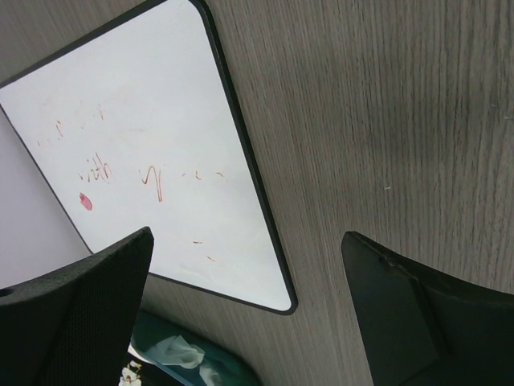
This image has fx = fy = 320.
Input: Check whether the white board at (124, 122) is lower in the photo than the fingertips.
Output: no
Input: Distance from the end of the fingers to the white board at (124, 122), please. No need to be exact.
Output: around 9 inches
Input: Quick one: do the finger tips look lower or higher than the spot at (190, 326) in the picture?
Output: higher
